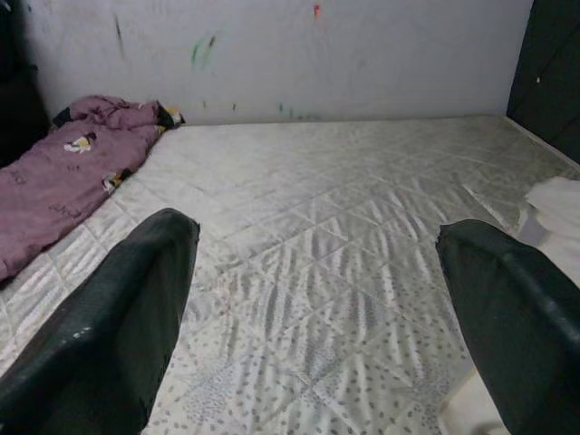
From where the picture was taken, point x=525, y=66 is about 3.9 feet away.
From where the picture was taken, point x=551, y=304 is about 0.2 feet away.
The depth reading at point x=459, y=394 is 1.3 feet.
